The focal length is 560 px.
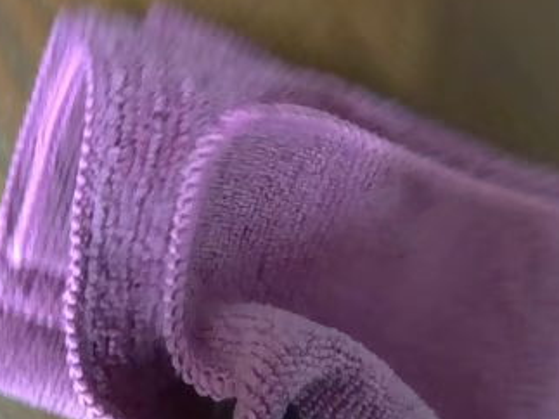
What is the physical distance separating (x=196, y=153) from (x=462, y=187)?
85 millimetres

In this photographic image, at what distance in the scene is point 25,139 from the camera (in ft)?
0.46

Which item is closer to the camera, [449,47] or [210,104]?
[210,104]

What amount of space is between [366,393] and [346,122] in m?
0.08

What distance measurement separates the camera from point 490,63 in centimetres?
18.2

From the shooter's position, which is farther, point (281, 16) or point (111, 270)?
point (281, 16)

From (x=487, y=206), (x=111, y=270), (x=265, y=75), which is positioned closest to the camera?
(x=111, y=270)

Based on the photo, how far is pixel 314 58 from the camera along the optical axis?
165 millimetres

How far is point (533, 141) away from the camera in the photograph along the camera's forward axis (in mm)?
188

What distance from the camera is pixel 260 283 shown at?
0.509 ft

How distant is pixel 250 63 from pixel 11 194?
0.07 metres

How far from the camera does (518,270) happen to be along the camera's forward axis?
0.18m

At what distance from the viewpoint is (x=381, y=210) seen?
0.17 m

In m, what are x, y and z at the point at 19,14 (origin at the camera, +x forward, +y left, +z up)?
(0.142, 0.067, 0.050)

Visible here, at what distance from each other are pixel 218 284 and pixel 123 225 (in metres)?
0.03

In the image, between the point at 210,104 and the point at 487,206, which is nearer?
the point at 210,104

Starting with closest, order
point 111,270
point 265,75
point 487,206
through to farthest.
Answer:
point 111,270
point 265,75
point 487,206

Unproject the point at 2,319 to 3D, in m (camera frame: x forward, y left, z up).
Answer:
(0.137, 0.070, -0.028)

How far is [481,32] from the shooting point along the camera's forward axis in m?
0.18

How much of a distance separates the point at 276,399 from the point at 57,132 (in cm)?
9.2

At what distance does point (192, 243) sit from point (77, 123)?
1.66 inches

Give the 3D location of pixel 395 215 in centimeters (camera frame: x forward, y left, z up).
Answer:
(17.1, -3.4, -0.2)

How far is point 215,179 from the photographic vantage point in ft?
0.48
